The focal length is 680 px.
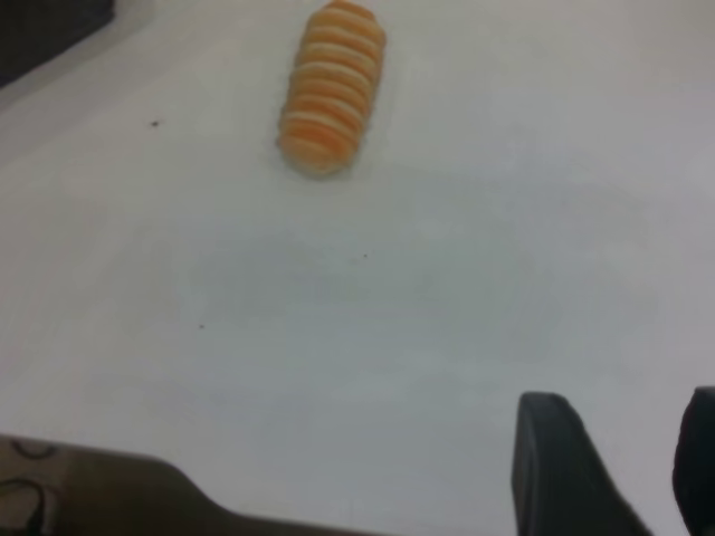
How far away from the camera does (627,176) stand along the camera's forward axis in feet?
1.62

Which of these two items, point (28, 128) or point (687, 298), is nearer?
point (687, 298)

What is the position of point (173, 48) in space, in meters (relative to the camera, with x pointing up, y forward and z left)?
(0.183, 0.557, 0.144)

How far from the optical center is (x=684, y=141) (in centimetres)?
50.8

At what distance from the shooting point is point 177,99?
1.750 feet

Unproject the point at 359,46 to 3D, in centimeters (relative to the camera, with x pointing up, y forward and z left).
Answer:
(16.9, 50.6, -0.6)

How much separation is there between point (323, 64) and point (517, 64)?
16.2 cm

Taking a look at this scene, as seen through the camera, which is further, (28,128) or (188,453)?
(28,128)

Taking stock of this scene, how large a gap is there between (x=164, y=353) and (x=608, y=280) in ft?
0.98

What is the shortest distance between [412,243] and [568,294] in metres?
0.11

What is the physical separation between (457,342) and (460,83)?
0.22 m

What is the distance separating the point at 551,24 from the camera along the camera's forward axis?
0.56m

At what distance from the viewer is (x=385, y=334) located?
44.5 cm

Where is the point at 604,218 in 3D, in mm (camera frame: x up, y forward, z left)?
(39, 481, -178)

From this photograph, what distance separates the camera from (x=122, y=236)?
0.48 m

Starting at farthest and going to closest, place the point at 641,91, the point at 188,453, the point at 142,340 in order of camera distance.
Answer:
the point at 641,91, the point at 142,340, the point at 188,453

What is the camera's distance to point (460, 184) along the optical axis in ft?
1.62

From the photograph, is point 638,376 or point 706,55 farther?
point 706,55

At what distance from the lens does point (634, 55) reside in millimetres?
545

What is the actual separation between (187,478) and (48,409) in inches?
3.96

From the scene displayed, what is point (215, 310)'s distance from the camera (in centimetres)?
45.5

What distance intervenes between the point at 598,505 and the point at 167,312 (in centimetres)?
39.8

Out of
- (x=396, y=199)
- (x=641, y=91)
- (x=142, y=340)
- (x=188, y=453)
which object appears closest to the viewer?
(x=188, y=453)
